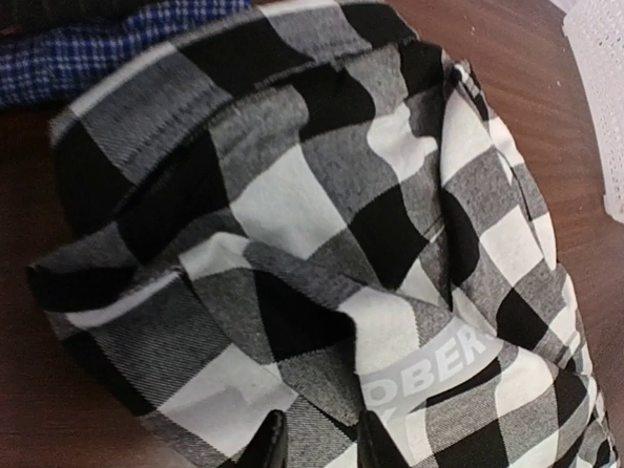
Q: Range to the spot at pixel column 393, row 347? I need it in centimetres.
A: 11.0
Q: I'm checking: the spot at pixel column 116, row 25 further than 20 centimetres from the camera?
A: nope
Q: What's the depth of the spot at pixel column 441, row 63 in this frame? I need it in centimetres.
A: 17.9
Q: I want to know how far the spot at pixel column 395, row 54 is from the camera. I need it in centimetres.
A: 15.8
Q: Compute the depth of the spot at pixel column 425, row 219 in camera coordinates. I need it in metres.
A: 0.178
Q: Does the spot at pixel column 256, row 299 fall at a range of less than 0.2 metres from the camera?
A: yep
